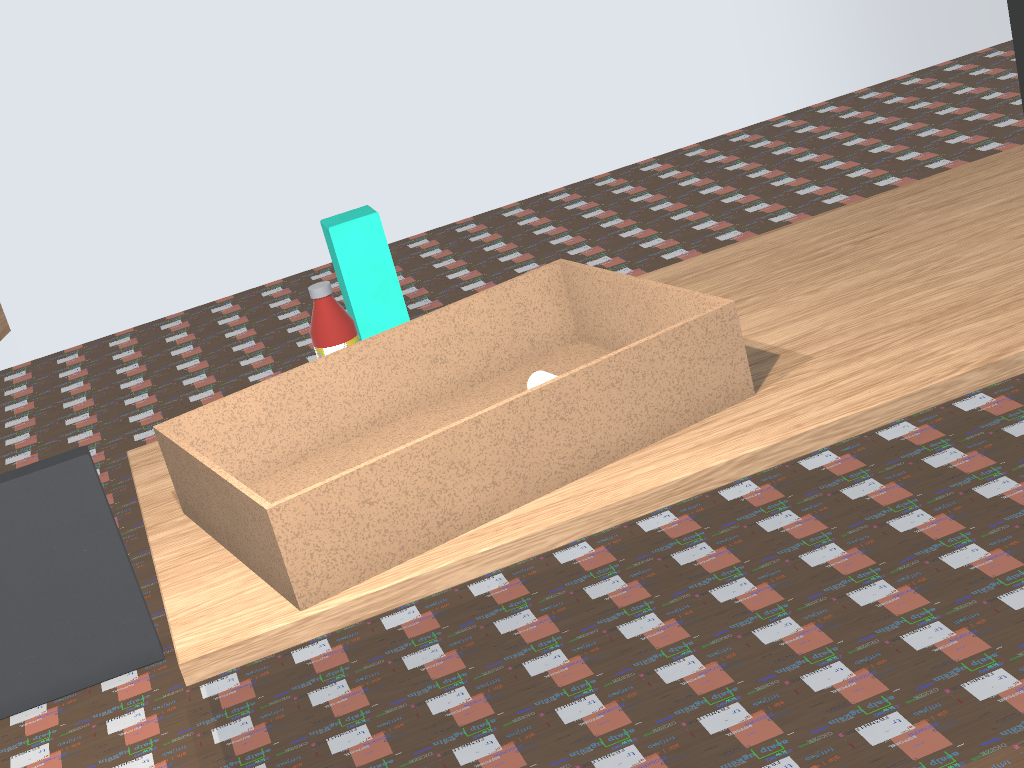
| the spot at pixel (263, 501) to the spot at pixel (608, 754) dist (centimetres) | 133 |
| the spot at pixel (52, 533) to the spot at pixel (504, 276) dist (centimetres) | 255 |
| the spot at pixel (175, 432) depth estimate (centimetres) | 201 |
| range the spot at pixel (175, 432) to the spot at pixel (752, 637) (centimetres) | 143 |
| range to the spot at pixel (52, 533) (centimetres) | 345 |
